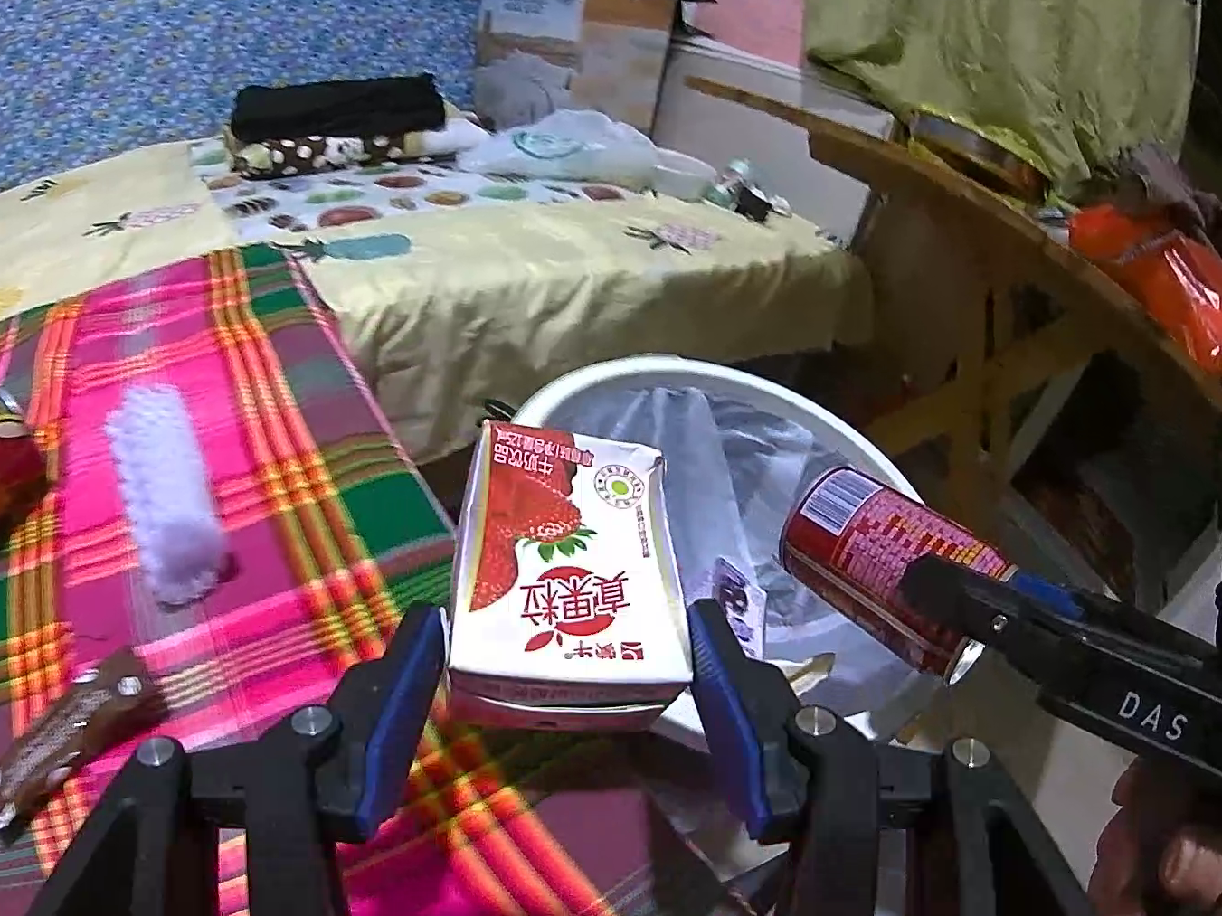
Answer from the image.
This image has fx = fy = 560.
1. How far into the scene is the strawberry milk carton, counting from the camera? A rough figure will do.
Somewhere near 12cm.
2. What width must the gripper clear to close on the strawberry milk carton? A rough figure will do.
I'd estimate 5cm.
